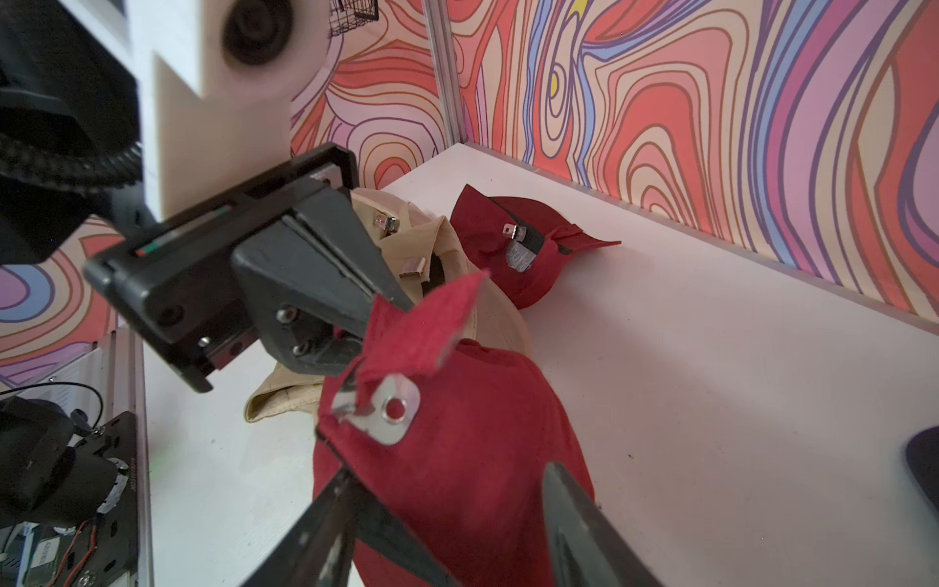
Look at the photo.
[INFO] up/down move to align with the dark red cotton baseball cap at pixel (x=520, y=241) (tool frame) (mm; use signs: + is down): 59
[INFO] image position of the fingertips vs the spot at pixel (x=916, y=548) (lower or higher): higher
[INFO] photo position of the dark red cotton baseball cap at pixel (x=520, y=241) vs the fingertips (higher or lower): higher
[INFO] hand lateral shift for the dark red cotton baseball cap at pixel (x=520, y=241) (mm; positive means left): -90
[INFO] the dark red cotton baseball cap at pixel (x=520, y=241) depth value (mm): 465
